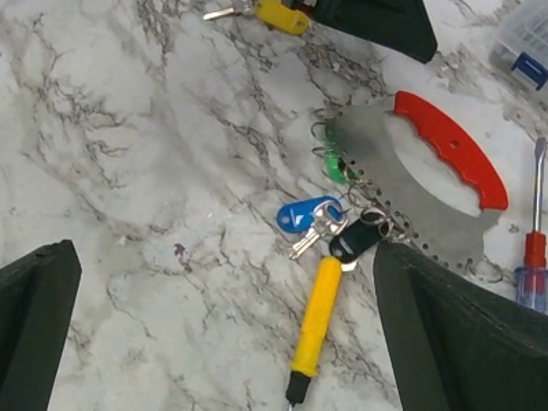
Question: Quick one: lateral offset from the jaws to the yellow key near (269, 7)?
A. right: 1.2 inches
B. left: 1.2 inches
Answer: A. right: 1.2 inches

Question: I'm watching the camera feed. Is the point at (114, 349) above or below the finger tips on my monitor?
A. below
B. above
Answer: A. below

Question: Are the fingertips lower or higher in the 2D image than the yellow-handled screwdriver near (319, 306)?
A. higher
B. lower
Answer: A. higher

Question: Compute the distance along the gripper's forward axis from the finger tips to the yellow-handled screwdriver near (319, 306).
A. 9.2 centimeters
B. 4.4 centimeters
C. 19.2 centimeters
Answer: A. 9.2 centimeters

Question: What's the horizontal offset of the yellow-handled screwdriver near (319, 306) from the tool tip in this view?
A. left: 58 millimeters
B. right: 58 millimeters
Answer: B. right: 58 millimeters

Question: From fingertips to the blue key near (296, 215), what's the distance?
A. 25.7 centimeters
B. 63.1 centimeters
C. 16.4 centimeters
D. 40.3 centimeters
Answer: A. 25.7 centimeters

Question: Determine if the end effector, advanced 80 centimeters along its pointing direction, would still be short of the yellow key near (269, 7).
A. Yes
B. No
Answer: B. No

